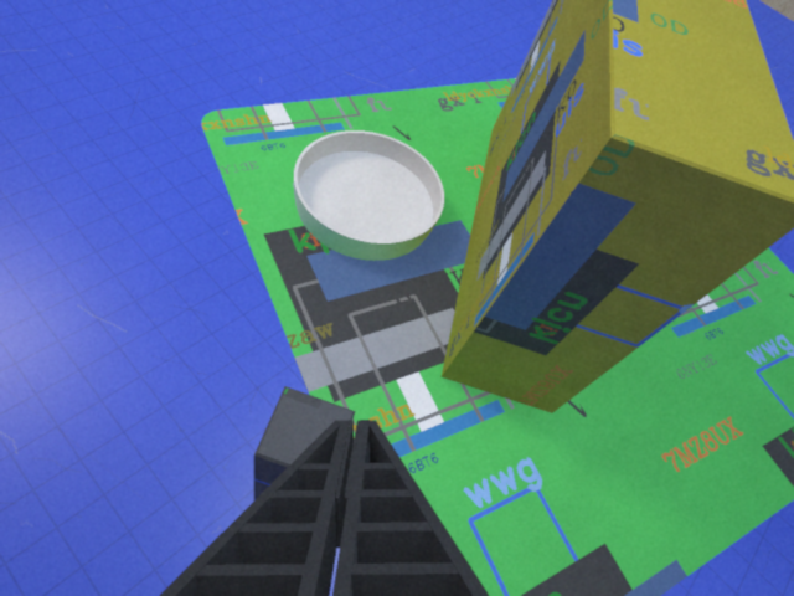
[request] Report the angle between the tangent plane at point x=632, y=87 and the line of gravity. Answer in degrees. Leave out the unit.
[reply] 90
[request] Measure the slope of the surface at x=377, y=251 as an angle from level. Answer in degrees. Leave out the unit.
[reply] 84
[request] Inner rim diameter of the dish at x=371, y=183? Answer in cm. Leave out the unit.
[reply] 8.4
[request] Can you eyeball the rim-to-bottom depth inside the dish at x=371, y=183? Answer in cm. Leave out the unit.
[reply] 1.4
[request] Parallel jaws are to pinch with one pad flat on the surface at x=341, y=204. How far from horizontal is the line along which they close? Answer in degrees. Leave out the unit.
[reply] 90
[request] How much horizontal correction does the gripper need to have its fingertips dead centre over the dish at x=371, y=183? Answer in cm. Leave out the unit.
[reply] 17.9
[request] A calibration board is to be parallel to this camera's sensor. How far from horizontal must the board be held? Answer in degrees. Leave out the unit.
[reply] 35
